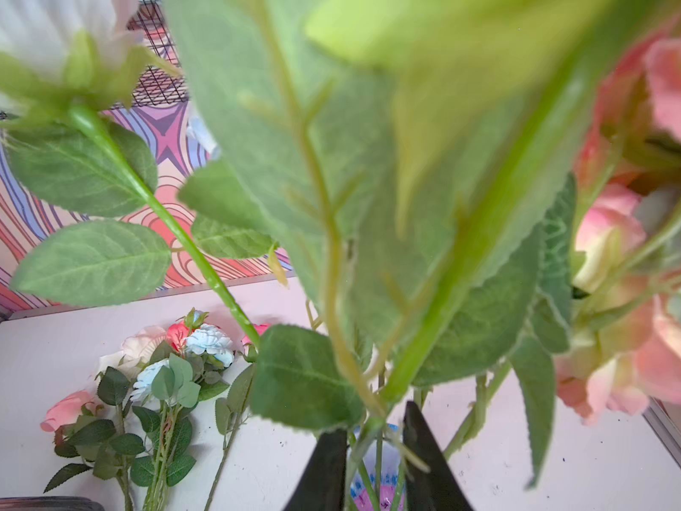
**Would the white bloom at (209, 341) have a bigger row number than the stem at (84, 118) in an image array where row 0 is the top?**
yes

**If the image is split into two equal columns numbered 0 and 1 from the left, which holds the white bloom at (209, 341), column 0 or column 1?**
column 0

